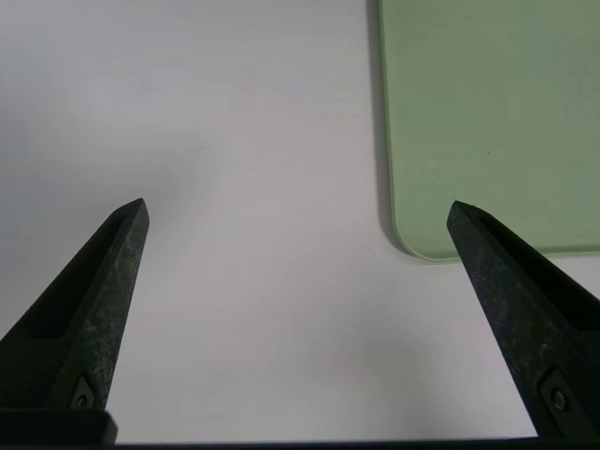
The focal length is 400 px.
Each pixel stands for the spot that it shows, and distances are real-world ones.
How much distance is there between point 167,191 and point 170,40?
0.121 m

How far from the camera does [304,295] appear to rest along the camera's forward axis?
1.010 feet

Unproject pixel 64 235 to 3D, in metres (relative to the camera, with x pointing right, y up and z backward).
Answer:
(-0.174, -0.008, -0.283)

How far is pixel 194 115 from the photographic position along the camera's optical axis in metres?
0.307

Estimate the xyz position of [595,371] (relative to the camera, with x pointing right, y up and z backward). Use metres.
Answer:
(0.049, -0.025, -0.071)

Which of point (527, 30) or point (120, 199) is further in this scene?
point (527, 30)

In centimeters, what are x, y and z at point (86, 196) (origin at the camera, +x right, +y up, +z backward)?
(-15.9, 2.1, -28.8)

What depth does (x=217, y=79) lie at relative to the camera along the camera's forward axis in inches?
12.31

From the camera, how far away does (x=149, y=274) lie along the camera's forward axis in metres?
0.290

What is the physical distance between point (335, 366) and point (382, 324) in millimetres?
48

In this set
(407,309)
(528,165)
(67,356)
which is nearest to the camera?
(67,356)

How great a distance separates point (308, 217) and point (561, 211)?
0.211 meters

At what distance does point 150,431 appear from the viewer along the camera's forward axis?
0.280 m

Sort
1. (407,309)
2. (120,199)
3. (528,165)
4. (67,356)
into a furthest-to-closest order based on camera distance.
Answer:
(528,165) → (407,309) → (120,199) → (67,356)

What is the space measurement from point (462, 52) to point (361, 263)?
19.7 cm

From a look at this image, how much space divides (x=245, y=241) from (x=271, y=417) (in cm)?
13.2

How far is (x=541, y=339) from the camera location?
85mm

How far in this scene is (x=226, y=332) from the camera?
11.64 inches

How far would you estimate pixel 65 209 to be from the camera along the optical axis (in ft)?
0.934

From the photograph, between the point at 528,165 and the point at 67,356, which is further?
the point at 528,165

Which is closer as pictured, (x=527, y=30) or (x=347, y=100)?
(x=347, y=100)

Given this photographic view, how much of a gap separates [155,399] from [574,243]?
1.158ft

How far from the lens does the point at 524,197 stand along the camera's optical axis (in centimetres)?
34.2
